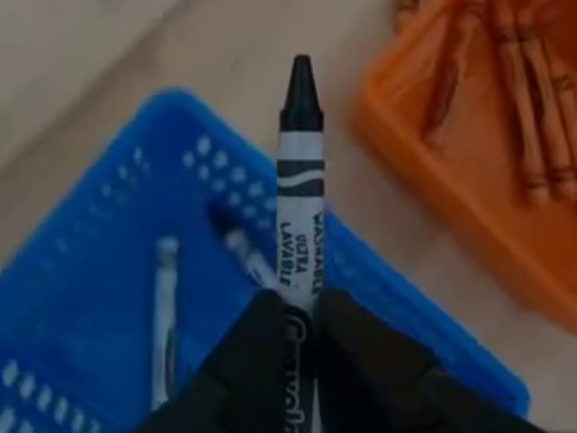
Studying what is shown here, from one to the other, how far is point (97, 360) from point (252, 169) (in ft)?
0.330

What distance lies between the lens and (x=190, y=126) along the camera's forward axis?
0.552 ft

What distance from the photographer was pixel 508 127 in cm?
25.0

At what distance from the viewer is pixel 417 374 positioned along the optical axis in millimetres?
70

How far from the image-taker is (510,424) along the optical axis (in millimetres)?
59

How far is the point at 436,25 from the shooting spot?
23.9 centimetres

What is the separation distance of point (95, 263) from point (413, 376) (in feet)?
0.535

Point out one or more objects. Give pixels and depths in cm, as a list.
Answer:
- grey-white crayon (299, 192): 9.2 cm
- blue tray (63, 360): 20.7 cm

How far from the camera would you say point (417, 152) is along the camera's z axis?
179 mm

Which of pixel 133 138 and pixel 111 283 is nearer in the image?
pixel 133 138

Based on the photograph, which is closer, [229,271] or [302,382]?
[302,382]

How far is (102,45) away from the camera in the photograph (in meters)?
0.207

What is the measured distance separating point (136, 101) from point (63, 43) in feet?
0.107

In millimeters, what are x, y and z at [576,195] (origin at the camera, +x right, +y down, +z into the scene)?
(122, -9, 253)

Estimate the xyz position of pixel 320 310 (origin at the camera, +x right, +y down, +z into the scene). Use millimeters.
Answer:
(5, 15, 91)

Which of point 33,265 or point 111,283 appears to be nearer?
point 33,265

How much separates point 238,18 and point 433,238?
11.9cm

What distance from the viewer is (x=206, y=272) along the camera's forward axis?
21.8 cm
